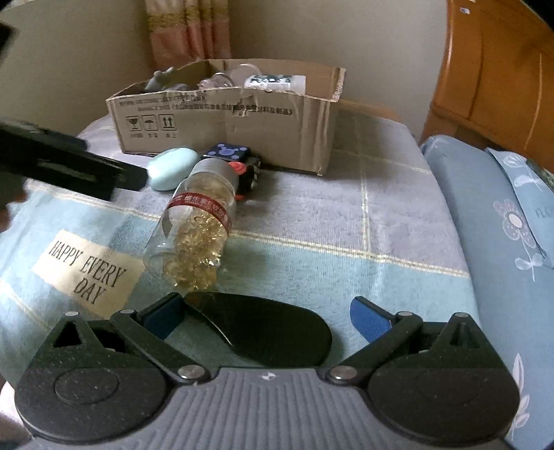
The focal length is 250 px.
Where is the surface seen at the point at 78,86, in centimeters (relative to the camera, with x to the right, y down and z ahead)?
(-47.8, -38.5, 43.5)

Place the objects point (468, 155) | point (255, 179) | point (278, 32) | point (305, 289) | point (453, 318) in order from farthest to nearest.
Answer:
point (278, 32), point (468, 155), point (255, 179), point (305, 289), point (453, 318)

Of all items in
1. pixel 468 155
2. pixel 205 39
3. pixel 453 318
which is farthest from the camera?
pixel 205 39

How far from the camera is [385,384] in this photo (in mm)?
47

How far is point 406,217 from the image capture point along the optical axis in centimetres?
20.9

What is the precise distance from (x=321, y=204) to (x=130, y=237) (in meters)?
0.161

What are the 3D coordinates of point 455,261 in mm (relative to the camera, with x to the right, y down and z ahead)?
(159, 20, 177)

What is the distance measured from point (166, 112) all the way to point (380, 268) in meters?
0.239

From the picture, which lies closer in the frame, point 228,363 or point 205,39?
point 228,363

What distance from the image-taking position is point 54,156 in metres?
0.091

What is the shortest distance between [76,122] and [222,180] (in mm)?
610

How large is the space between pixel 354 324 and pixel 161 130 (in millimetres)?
250

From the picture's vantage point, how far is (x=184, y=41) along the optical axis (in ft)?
1.792

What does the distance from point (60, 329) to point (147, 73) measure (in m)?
0.858

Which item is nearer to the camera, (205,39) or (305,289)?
(305,289)

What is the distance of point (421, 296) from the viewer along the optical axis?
15.6 centimetres

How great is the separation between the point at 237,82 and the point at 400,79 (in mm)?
687

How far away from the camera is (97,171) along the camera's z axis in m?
0.111

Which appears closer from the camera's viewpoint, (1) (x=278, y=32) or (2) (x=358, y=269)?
(2) (x=358, y=269)

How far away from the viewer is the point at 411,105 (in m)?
0.751

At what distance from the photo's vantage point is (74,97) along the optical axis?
17.38 inches

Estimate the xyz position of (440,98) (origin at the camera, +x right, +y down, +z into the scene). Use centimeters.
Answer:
(50.1, -40.4, 54.2)

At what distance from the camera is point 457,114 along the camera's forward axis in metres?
0.539
